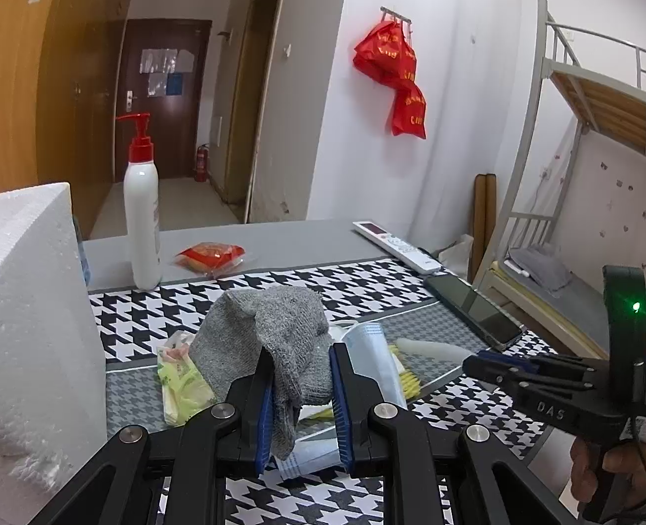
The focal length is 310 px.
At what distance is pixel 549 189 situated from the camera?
1.72m

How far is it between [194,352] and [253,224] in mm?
439

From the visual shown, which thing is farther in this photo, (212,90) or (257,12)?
(212,90)

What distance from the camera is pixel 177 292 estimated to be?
1.068 feet

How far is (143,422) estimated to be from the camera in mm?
177

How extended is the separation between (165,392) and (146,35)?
3933 mm

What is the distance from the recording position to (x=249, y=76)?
88.97 inches

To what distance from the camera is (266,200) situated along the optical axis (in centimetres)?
192.0

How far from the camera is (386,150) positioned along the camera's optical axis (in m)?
1.52

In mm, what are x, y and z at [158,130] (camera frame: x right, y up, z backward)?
(-1922, 1599, -3013)

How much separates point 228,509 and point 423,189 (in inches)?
74.92

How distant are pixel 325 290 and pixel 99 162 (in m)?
2.79

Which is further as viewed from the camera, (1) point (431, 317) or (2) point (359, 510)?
(1) point (431, 317)

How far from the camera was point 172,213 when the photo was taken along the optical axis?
2425mm

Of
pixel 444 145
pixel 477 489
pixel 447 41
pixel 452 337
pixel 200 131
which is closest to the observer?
pixel 477 489

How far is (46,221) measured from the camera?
0.356 feet

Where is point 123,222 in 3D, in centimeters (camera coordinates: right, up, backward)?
(-162.2, 34.2, -210.9)

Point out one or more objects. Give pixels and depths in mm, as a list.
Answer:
- grey knitted sock [270,339]: 91 mm
